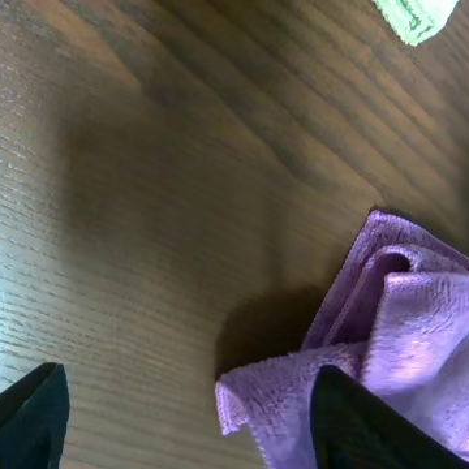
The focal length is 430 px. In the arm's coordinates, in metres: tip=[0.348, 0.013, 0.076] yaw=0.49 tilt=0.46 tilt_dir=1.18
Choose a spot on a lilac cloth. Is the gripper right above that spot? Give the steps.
Lilac cloth: pixel (426, 326)
Spot straight below the gripper: (107, 282)
Gap right in the image ≈ 0.132 m
Gap up in the image ≈ -0.020 m
Image right, in the arm's axes = (cos(yaw), sin(yaw)) = (cos(0.49), sin(0.49)) = (0.882, 0.471)
Image up, in the arm's axes = (-sin(yaw), cos(yaw)) = (-0.471, 0.882)
Move = gap right · image right + gap up · image up = 0.132 · (0.882, 0.471) + (-0.020) · (-0.471, 0.882) = (0.126, 0.045) m
Target = tip + move = (0.348, 0.013) + (0.126, 0.045) = (0.474, 0.058) m
Length of the move = √(0.126² + 0.045²) = 0.134 m
Lined up (within 0.02 m)? 0.134 ≥ 0.02, so no
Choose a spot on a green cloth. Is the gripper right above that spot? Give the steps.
Green cloth: pixel (418, 25)
Spot straight below the gripper: (107, 282)
Gap right in the image ≈ 0.135 m
Gap up in the image ≈ 0.111 m
Image right, in the arm's axes = (cos(yaw), sin(yaw)) = (cos(0.49), sin(0.49)) = (0.882, 0.471)
Image up, in the arm's axes = (-sin(yaw), cos(yaw)) = (-0.471, 0.882)
Move = gap right · image right + gap up · image up = 0.135 · (0.882, 0.471) + 0.111 · (-0.471, 0.882) = (0.067, 0.161) m
Target = tip + move = (0.348, 0.013) + (0.067, 0.161) = (0.415, 0.174) m
Length of the move = √(0.067² + 0.161²) = 0.174 m
Lined up (within 0.02 m)? 0.174 ≥ 0.02, so no
